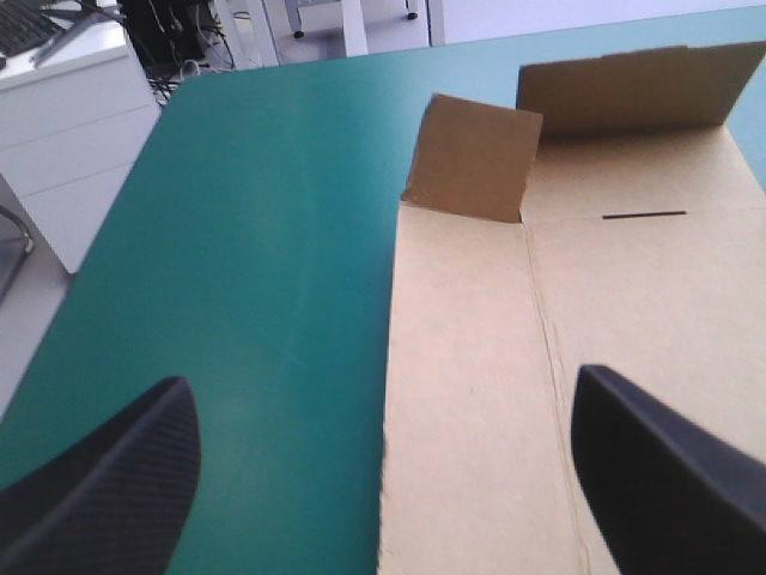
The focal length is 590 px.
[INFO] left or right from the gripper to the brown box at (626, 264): right
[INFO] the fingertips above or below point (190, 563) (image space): above
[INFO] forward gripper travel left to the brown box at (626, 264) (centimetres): 28.2
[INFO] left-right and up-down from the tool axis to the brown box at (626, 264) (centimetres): 17.3 right; 7.8 down
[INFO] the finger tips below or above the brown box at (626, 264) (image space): below
